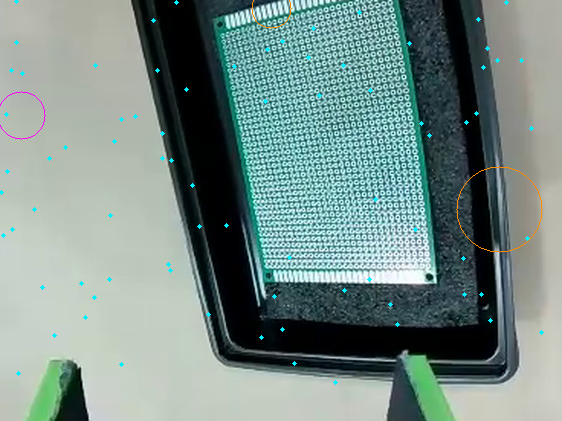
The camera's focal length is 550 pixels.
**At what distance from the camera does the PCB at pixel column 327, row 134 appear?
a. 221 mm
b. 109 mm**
a

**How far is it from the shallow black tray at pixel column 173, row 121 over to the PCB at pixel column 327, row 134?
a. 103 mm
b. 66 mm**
b

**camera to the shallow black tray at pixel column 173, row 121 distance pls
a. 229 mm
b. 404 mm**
a

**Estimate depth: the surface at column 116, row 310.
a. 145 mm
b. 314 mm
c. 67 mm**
b

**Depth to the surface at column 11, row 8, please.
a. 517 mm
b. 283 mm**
b

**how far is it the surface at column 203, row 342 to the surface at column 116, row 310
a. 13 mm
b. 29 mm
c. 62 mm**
c

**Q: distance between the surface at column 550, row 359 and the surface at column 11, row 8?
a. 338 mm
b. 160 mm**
a

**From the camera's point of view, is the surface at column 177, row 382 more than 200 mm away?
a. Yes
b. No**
a

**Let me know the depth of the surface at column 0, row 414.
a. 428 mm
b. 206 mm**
a

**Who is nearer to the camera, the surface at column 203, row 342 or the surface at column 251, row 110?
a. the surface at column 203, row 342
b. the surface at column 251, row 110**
b

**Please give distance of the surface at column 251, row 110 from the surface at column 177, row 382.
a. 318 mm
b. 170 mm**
b

